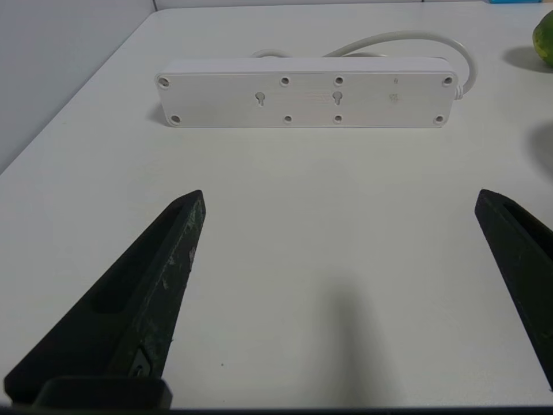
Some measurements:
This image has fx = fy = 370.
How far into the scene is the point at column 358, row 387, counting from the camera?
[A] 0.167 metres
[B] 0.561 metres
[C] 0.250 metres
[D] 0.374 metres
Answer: [A]
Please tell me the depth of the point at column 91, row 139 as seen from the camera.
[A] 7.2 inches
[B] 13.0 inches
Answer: [B]
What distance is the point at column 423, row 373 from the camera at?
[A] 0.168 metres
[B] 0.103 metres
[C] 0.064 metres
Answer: [A]
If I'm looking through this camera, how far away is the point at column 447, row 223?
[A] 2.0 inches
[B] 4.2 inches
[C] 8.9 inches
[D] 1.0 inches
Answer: [C]
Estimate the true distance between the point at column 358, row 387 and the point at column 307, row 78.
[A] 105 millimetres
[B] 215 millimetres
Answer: [B]
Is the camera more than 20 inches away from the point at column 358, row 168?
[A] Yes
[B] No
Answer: [B]
